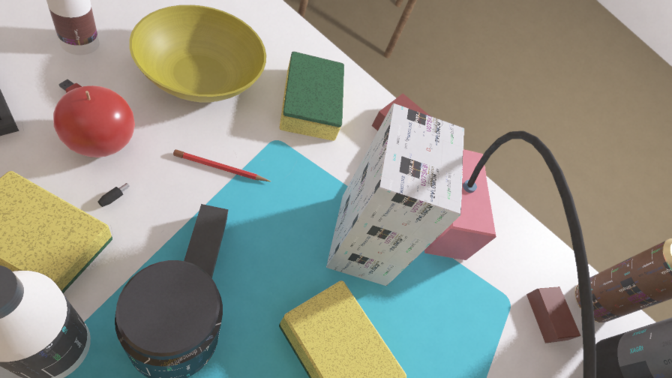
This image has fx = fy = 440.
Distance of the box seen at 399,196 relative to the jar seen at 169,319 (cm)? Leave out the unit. 19.3
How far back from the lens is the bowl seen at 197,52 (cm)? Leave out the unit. 58.3
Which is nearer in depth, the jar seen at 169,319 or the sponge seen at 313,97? jar
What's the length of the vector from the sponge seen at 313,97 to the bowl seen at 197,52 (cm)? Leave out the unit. 17.1
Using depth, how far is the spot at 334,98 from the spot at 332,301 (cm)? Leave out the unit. 26.7
